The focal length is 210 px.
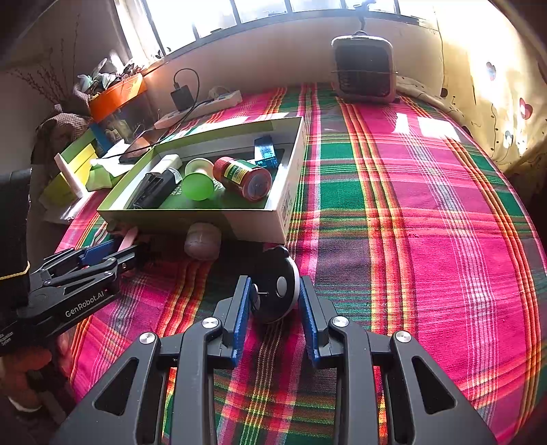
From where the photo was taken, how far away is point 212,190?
0.199 m

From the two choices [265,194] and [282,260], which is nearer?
[282,260]

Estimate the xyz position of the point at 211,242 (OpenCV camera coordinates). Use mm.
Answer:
(-43, 9, 146)

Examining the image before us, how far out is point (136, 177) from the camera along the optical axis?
26.1 cm

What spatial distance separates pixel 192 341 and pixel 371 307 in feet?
0.324

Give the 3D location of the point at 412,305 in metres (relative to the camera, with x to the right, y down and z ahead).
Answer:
(0.085, 0.046, 0.101)

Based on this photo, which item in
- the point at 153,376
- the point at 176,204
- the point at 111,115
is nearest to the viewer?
the point at 153,376

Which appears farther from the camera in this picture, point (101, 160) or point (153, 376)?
point (101, 160)

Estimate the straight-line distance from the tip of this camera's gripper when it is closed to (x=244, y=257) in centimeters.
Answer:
3.7

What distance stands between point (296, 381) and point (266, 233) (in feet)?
0.327

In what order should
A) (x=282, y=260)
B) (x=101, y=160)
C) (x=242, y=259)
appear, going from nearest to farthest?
(x=282, y=260) → (x=242, y=259) → (x=101, y=160)

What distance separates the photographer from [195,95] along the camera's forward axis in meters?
0.534

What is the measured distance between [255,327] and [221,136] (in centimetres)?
23.0

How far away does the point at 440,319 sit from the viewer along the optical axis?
0.291ft

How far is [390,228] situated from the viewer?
0.459 ft

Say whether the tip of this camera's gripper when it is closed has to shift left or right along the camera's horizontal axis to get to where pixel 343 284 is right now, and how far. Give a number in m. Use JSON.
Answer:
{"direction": "right", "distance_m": 0.043}

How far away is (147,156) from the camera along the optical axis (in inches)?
10.83

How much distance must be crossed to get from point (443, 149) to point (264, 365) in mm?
299

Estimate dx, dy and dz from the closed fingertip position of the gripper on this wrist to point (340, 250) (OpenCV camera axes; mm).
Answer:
(46, -22, 10)

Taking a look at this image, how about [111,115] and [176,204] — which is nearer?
[176,204]

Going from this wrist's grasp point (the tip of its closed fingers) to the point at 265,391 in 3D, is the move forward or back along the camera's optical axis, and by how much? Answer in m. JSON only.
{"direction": "back", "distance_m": 0.038}

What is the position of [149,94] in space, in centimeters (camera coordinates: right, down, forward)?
(-43.9, -48.3, 54.4)

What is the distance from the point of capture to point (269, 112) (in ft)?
1.130

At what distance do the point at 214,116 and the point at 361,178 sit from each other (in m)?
0.373

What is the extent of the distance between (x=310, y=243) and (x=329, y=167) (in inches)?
3.72

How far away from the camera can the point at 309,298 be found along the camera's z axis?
9.5 centimetres

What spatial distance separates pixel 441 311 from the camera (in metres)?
0.091
